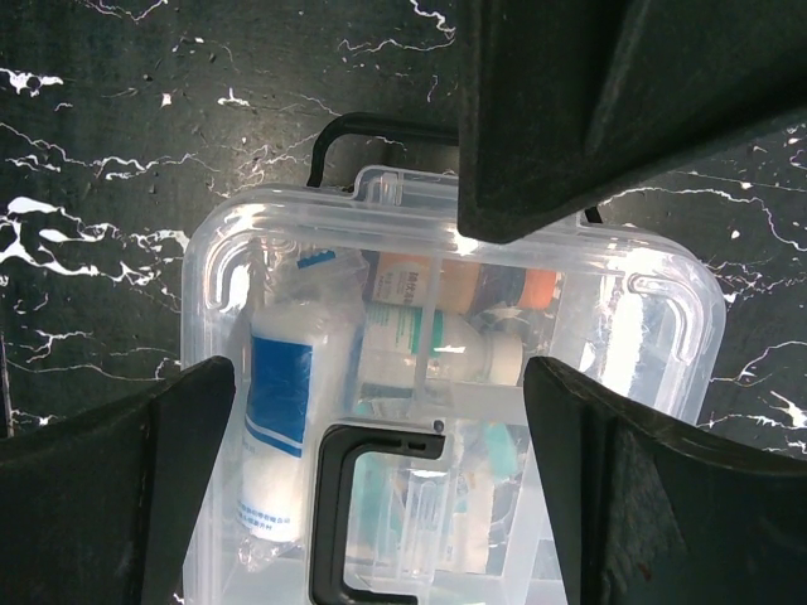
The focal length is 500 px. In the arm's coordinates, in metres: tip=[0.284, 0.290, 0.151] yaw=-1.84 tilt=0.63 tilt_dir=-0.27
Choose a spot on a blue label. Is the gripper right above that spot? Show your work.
Blue label: pixel (280, 417)
Going straight down, the gripper lands at: (383, 276)
Offset right in the picture: about -0.030 m
Offset up in the picture: about -0.019 m
Picture right, in the arm's axes = (cos(yaw), sin(yaw)) = (cos(-1.84), sin(-1.84)) = (-0.266, -0.964)
Picture up, in the arm's axes = (-sin(yaw), cos(yaw)) = (0.964, -0.266)
Move = offset right * picture right + offset up * picture up = -0.030 * (-0.266, -0.964) + (-0.019) * (0.964, -0.266) = (-0.010, 0.034) m
Goal = tip + move = (0.284, 0.290) + (-0.010, 0.034) = (0.274, 0.324) m
Distance to move = sqrt((-0.010)^2 + 0.034^2) = 0.035 m
Lined up (within 0.02 m)? 0.035 >= 0.02, so no
